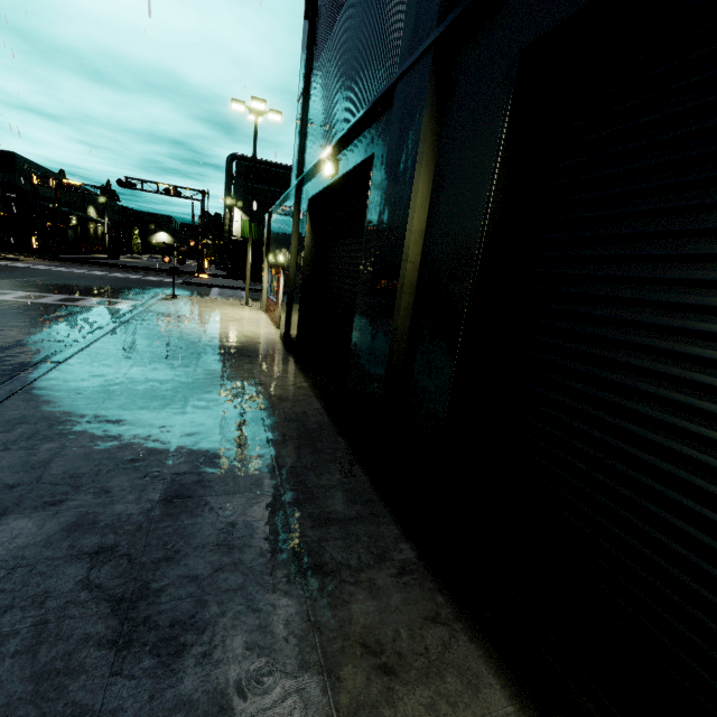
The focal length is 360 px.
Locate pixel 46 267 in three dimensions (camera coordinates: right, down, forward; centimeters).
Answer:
(-2732, -799, 3139)

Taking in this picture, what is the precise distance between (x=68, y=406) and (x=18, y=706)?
4.58 meters

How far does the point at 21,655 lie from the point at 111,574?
0.65m

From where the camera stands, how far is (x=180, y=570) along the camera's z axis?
294cm

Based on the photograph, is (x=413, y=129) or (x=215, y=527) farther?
(x=413, y=129)

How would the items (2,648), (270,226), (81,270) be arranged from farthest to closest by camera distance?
1. (81,270)
2. (270,226)
3. (2,648)

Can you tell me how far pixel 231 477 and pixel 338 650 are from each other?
2.33 meters

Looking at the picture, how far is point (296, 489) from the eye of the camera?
13.8 feet

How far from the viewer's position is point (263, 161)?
48969mm

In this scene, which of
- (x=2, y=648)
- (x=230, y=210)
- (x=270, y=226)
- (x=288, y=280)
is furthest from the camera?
(x=230, y=210)

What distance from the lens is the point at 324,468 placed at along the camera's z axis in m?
4.71

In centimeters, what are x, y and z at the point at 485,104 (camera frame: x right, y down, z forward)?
(113, -226, 319)

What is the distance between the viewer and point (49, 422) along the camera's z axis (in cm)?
498

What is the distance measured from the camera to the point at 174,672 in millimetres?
2221

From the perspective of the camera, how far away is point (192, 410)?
5945 mm

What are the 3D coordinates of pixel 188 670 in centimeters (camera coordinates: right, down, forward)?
(-106, 195, 224)

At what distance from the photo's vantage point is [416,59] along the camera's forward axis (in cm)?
392

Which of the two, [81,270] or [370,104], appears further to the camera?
[81,270]

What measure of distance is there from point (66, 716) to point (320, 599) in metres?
1.57

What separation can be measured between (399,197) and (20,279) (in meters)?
26.8

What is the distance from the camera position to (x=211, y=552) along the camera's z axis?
3152mm

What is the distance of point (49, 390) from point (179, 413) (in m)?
2.35
